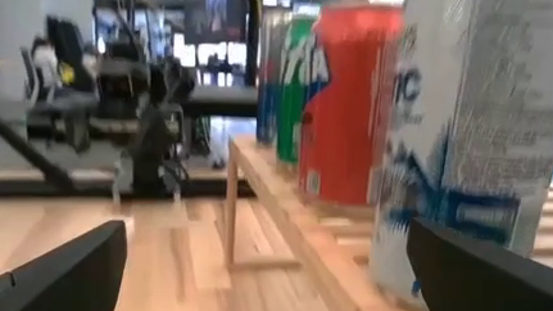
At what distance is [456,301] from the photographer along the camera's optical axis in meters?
0.09

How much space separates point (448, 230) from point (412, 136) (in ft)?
0.24

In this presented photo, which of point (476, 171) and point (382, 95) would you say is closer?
point (476, 171)

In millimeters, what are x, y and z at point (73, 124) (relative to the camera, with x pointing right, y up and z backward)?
(-271, 42, -536)

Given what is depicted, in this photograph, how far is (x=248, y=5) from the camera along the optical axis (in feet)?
3.78

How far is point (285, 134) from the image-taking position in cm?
34.7

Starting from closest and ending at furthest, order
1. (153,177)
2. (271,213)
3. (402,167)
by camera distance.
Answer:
(402,167), (271,213), (153,177)

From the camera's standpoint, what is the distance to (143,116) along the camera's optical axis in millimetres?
558

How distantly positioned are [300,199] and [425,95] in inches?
5.58

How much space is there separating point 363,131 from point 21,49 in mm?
5037

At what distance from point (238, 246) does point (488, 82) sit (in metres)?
0.47

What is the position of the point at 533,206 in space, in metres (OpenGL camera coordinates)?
(0.093, -0.019, -0.161)

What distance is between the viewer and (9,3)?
4184 millimetres

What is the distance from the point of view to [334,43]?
0.791 ft

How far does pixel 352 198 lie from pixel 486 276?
17.3 cm

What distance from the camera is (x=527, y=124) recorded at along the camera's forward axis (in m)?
0.15

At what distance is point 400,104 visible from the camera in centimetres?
17.2

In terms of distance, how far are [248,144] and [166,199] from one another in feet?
1.15

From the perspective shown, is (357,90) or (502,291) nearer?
(502,291)

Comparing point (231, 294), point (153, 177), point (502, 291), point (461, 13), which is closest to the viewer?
point (502, 291)

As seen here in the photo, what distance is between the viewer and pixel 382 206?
0.18m

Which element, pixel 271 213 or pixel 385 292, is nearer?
pixel 385 292

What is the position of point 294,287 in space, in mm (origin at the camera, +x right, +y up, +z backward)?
(20, -155, -497)
